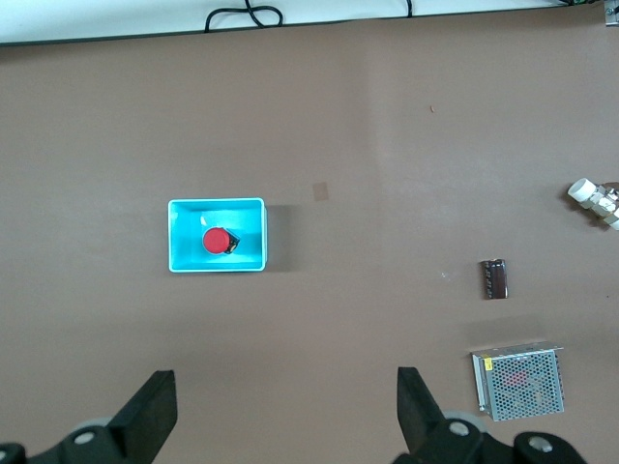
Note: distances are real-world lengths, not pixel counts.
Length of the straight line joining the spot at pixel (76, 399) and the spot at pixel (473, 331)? Estimated: 26.5 inches.
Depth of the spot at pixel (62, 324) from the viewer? It's roughly 24.8 inches from the lens.
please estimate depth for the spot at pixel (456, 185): 24.3 inches from the camera.
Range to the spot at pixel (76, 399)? Approximately 24.7 inches.
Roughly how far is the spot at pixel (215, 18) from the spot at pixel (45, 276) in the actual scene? I get 20.7 inches.
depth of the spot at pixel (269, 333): I'd say 24.5 inches.
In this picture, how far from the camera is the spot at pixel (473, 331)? 24.1 inches, roughly.
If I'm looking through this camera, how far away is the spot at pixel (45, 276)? The depth is 24.9 inches.
